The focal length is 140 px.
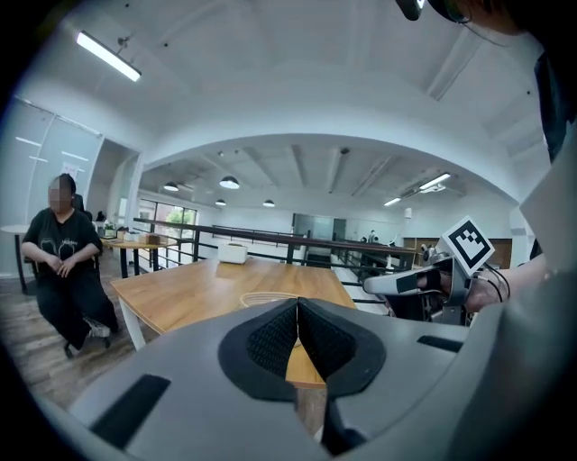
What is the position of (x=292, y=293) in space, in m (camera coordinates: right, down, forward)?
(0.001, 0.307, 0.635)

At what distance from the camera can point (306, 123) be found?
4.433 feet

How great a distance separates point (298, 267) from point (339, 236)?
544.6 centimetres

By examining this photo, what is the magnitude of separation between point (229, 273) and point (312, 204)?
18.493 ft

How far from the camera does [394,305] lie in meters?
0.152

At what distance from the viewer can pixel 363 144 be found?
134.7cm

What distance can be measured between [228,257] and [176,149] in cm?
239.0

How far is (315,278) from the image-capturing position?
87.7 centimetres

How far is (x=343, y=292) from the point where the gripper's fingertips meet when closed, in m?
0.701

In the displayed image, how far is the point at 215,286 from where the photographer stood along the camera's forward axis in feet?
1.856

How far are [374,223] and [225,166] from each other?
6812mm

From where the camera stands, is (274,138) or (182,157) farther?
(182,157)

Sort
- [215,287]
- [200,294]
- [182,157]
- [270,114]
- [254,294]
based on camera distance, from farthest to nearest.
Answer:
[182,157], [270,114], [215,287], [200,294], [254,294]

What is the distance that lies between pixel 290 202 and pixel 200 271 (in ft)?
18.844

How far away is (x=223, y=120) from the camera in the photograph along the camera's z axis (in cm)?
157.8

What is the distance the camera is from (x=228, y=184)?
3.449 m

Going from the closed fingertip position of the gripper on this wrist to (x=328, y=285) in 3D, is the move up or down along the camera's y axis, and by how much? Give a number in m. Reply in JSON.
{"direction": "down", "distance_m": 0.279}

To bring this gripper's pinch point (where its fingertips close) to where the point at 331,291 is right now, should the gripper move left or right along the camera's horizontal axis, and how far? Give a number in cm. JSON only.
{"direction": "right", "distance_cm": 20.3}

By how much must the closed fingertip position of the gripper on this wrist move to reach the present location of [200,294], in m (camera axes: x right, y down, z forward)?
(-0.382, 0.208, 0.355)

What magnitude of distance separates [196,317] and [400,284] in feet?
1.700

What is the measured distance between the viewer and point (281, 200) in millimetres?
6284

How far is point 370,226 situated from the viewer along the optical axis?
5.628m

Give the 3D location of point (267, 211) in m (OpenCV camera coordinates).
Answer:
(-1.209, -0.951, 6.455)

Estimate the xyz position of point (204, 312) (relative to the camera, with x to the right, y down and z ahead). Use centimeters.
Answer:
(-29.1, 27.2, 36.4)

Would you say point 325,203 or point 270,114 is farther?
point 325,203

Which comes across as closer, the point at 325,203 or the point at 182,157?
the point at 182,157

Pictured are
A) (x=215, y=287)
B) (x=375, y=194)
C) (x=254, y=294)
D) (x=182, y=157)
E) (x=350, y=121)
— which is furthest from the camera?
(x=375, y=194)
